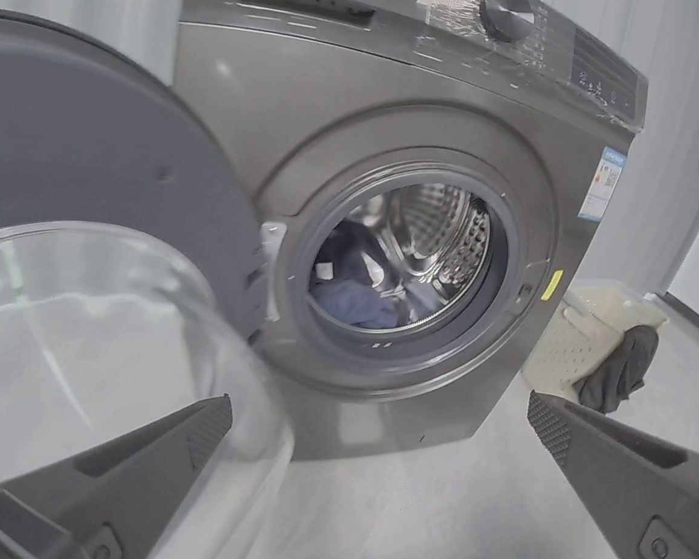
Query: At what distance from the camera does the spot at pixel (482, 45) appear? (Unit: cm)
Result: Its depth is about 23.8 cm.
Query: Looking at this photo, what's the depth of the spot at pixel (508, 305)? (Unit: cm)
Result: About 47.1 cm.
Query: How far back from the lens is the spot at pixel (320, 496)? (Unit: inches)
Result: About 22.8 in.
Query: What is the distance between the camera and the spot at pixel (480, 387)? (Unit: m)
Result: I'd estimate 0.582 m.
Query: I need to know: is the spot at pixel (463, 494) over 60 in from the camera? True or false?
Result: False
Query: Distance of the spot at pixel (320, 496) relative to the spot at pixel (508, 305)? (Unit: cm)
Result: Roughly 51.8 cm.
